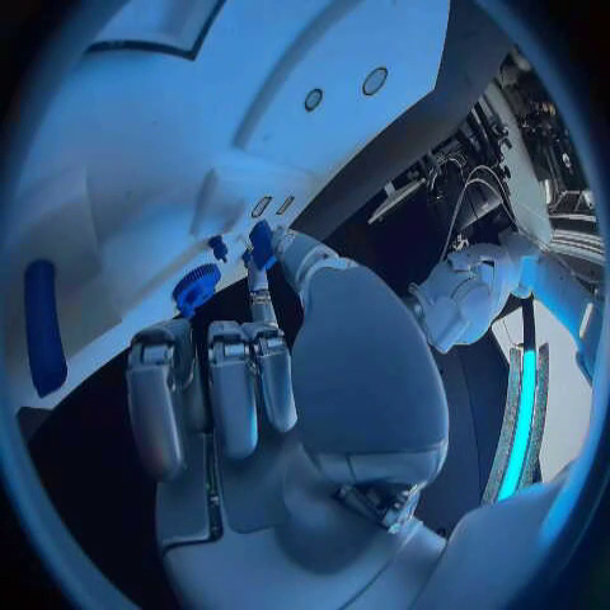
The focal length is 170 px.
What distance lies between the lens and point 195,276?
16.4 centimetres

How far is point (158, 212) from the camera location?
0.235 ft

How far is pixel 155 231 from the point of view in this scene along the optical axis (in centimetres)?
8.0

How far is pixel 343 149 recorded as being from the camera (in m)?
0.14

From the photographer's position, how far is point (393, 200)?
4.122 ft

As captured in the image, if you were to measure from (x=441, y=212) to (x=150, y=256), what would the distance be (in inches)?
99.36

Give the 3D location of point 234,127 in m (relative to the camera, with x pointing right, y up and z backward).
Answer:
(-0.034, 0.073, -0.067)

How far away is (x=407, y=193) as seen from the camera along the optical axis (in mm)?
1172

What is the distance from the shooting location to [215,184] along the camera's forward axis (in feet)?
0.28

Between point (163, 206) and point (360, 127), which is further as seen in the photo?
point (360, 127)

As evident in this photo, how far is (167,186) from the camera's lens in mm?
65

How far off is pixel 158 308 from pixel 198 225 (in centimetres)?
11.8

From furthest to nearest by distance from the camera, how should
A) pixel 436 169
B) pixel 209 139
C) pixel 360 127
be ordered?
1. pixel 436 169
2. pixel 360 127
3. pixel 209 139

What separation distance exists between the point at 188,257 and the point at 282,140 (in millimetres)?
115

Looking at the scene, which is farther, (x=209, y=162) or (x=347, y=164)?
(x=347, y=164)

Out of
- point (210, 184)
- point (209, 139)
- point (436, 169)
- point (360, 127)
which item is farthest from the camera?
point (436, 169)

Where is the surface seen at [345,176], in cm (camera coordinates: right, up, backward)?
(6.5, 15.0, -21.9)

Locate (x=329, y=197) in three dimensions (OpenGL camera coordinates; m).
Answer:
(0.050, 0.145, -0.269)

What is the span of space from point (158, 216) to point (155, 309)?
128mm

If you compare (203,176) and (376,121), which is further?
(376,121)

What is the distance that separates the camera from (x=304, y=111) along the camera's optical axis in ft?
0.25

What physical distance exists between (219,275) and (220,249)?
0.183 feet

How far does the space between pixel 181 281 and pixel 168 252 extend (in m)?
0.06
